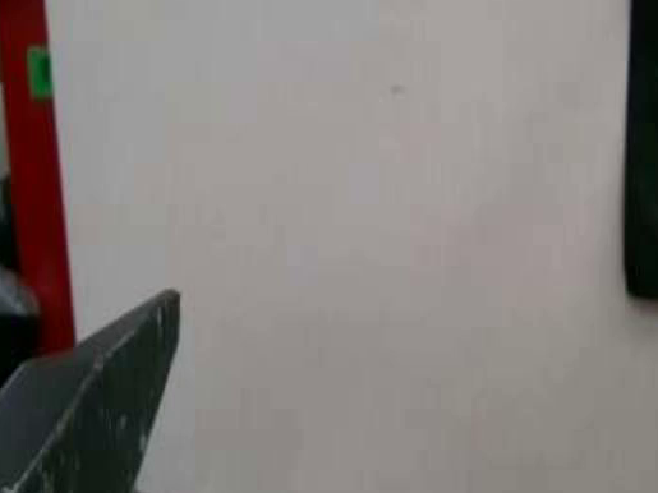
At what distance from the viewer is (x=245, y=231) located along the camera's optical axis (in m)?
0.49

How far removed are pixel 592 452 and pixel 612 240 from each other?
0.12 metres

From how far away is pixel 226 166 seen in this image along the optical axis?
485 millimetres

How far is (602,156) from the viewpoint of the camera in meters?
0.41

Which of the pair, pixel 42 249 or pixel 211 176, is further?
pixel 42 249

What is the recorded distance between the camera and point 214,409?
518 mm

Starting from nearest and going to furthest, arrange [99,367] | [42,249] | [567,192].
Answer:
[99,367], [567,192], [42,249]

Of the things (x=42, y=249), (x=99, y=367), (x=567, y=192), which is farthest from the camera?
(x=42, y=249)

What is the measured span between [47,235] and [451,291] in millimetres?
454

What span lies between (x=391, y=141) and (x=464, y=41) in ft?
0.23

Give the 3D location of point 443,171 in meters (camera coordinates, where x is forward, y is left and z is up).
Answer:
(0.441, -0.082, 0.039)

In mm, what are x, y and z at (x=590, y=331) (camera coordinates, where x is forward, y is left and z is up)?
(428, -186, -45)

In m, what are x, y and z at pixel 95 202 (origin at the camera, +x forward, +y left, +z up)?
(0.520, 0.186, 0.025)

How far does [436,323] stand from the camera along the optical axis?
0.46 meters

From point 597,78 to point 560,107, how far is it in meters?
0.03

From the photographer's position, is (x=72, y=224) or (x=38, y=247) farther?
(x=38, y=247)

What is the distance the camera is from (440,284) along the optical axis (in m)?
0.45

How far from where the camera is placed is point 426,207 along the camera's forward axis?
448 millimetres

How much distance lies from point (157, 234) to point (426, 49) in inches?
9.27

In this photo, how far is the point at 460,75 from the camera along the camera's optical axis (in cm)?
42.9

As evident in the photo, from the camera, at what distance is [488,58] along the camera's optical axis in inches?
16.60

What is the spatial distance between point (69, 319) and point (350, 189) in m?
0.38
